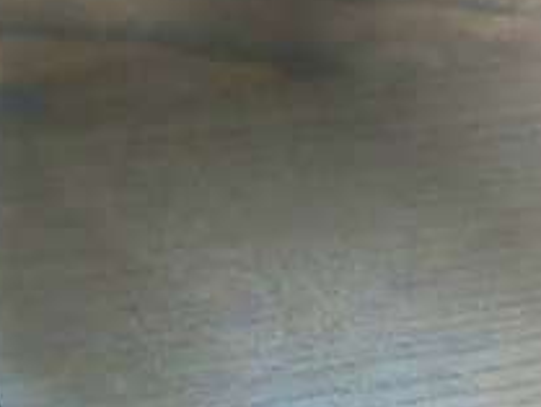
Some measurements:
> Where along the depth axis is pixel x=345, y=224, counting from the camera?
Looking through the camera, pixel x=345, y=224 is about 21.7 cm away.
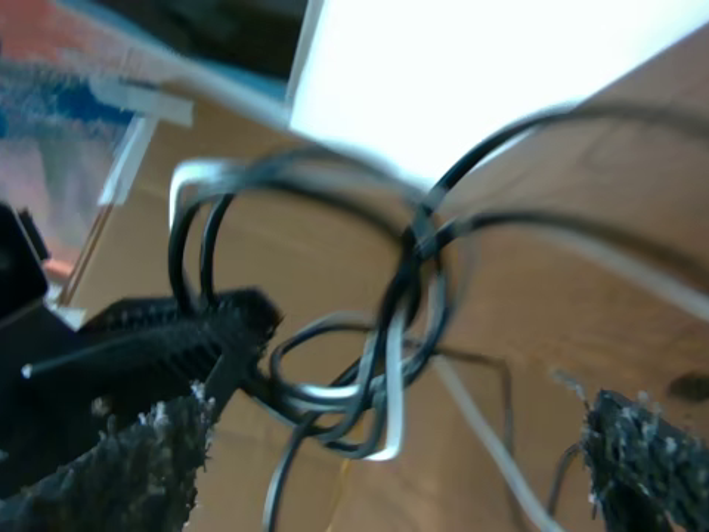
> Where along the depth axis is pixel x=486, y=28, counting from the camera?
Looking through the camera, pixel x=486, y=28 is about 55.4 cm away.
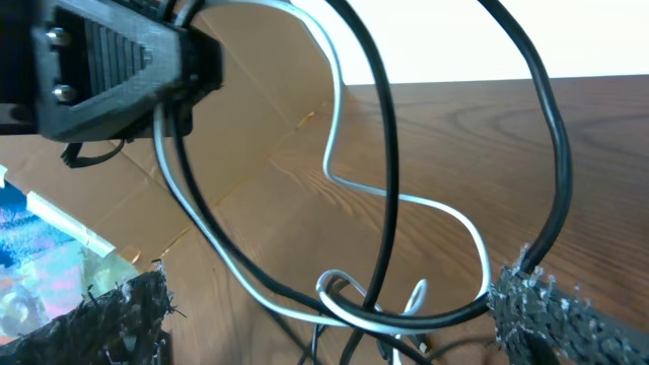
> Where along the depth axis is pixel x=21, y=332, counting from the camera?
Looking through the camera, pixel x=21, y=332 is about 85.0 cm away.
